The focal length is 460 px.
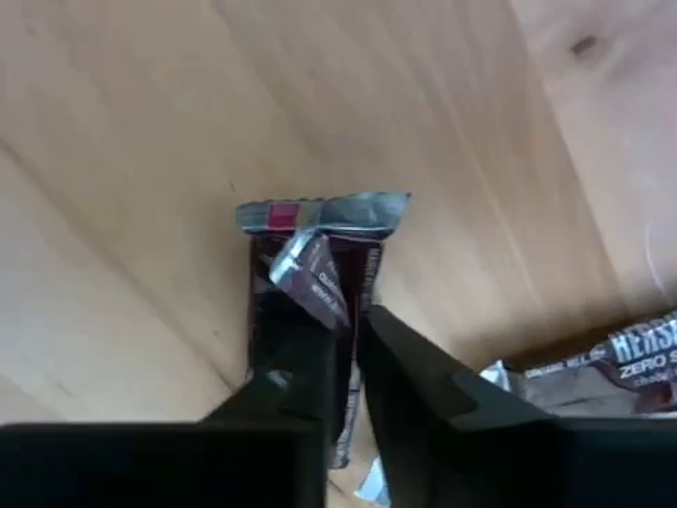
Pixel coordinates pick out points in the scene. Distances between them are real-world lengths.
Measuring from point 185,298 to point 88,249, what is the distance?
0.023 metres

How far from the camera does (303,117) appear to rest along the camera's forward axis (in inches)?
3.36

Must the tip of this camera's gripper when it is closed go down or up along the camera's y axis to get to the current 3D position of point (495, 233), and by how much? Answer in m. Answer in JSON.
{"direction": "up", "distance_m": 0.022}

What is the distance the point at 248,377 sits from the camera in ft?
0.349

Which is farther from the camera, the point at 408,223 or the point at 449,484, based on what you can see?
the point at 408,223

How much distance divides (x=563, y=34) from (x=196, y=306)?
0.297 feet

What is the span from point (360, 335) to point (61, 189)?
2.63 inches

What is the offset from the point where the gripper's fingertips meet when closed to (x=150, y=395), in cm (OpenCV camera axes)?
(-5.2, 1.8, 0.3)

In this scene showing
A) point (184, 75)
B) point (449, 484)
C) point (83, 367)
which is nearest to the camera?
point (449, 484)

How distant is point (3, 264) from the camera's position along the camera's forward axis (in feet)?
0.303

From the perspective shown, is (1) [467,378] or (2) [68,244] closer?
(1) [467,378]

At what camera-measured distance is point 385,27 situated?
0.262 feet

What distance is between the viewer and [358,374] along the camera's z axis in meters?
0.100

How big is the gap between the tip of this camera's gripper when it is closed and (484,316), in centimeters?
3.1

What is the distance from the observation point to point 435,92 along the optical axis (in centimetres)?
8.6

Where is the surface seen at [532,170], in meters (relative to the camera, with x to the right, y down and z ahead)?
(0.039, -0.017, 0.095)

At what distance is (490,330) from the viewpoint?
11.4cm

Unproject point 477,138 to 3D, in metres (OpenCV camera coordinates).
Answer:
(0.027, -0.022, 0.091)

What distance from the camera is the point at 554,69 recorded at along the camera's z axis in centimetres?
8.6

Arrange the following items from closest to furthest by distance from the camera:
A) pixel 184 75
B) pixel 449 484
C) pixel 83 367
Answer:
1. pixel 449 484
2. pixel 184 75
3. pixel 83 367

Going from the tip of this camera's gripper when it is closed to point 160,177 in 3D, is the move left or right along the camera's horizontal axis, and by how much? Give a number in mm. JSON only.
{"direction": "left", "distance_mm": 39}

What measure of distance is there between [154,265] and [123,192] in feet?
0.056

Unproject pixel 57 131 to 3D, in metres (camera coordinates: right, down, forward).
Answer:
(-0.052, -0.022, 0.081)

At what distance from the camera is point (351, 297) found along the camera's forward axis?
93 mm

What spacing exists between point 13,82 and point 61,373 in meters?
0.067

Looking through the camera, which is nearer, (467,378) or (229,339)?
(467,378)

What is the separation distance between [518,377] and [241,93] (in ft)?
0.312
